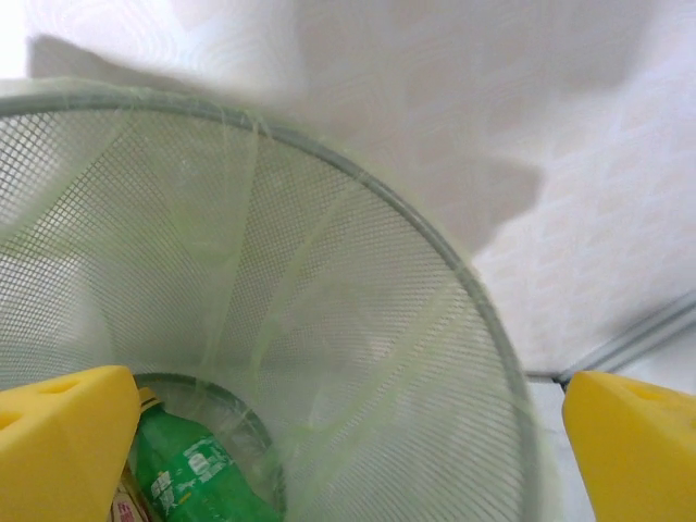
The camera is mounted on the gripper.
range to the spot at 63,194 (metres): 0.196
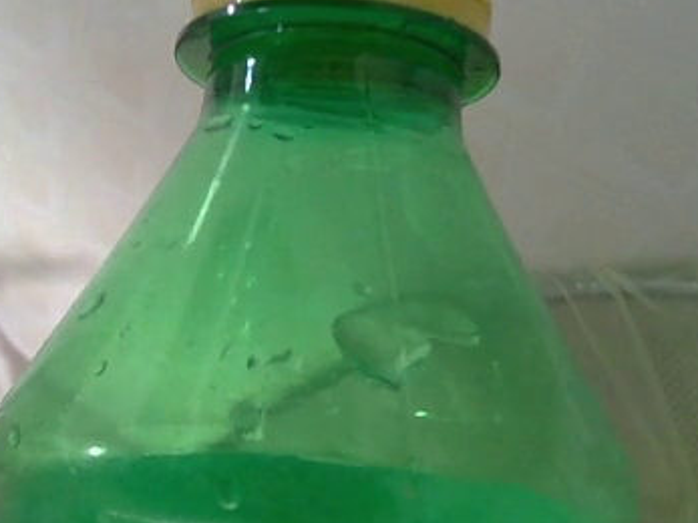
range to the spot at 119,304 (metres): 0.065
